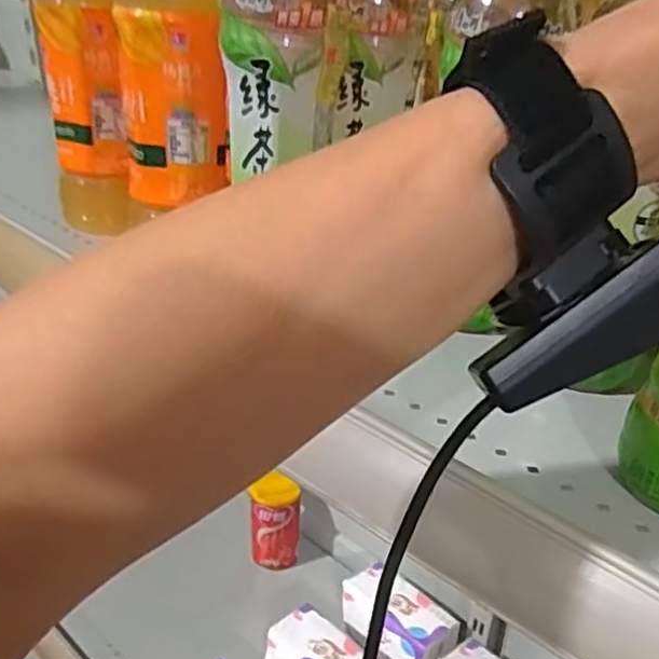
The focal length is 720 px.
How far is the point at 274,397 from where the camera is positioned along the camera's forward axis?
0.168 meters

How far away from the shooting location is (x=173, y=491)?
0.167 meters

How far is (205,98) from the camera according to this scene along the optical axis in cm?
45.5

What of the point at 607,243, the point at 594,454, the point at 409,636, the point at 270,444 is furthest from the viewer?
the point at 409,636

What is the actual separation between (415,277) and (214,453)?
0.211 feet

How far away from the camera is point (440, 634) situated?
759mm

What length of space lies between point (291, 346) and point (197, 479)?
0.039 meters

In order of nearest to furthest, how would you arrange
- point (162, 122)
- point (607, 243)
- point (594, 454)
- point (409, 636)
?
point (607, 243) < point (594, 454) < point (162, 122) < point (409, 636)

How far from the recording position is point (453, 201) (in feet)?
0.577

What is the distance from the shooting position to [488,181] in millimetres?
179

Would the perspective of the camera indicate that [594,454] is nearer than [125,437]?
No

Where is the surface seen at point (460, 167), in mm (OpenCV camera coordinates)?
(32, -38, 177)

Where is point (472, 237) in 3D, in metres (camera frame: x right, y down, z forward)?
(0.036, -0.022, 0.181)

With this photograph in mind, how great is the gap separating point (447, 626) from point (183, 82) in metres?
0.610

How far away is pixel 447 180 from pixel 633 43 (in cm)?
6.1

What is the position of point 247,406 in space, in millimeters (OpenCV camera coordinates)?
(-18, 18, 164)

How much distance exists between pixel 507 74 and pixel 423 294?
0.057m

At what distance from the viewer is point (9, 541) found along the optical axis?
0.508 ft

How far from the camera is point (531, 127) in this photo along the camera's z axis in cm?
18.0

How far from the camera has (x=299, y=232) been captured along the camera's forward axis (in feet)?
0.549

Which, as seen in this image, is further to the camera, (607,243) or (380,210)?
(607,243)

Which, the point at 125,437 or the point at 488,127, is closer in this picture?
the point at 125,437

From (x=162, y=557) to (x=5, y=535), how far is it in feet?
2.738
